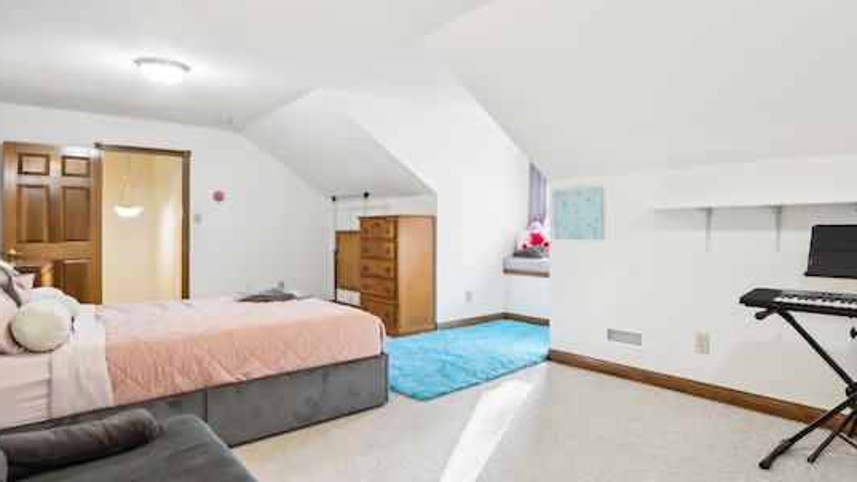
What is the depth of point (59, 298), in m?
3.088
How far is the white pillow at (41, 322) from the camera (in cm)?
220.1
